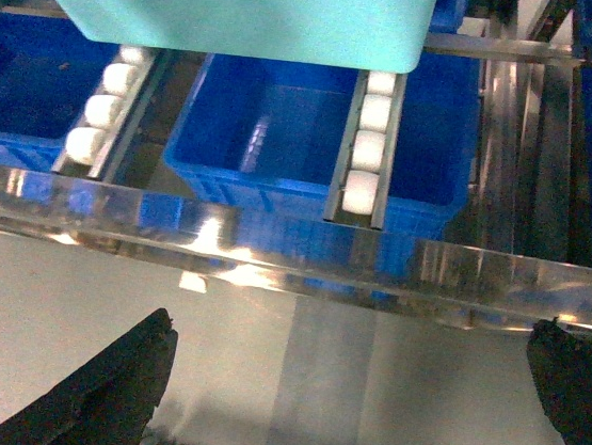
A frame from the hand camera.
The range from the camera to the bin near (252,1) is 30.2 centimeters.
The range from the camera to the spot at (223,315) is 92.2 centimeters.
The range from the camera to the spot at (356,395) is 80.6 centimeters.
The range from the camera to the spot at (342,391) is 81.3 centimeters.
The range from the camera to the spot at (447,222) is 68.4 centimeters.
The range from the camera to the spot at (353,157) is 31.7 centimeters.
